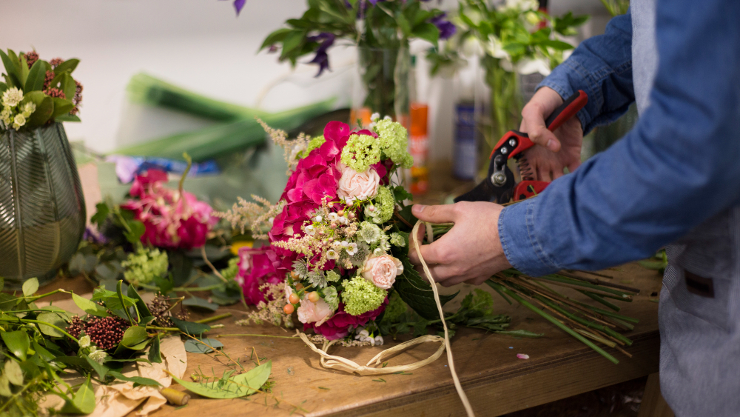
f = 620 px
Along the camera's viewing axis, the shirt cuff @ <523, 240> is 67.1 cm out.
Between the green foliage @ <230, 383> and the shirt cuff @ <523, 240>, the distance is 36.1 cm.
